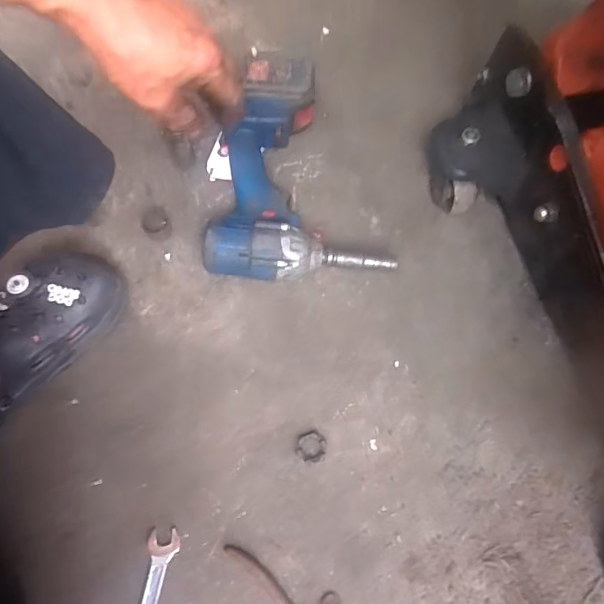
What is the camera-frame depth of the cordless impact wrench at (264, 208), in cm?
53.7
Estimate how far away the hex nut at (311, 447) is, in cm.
49.8
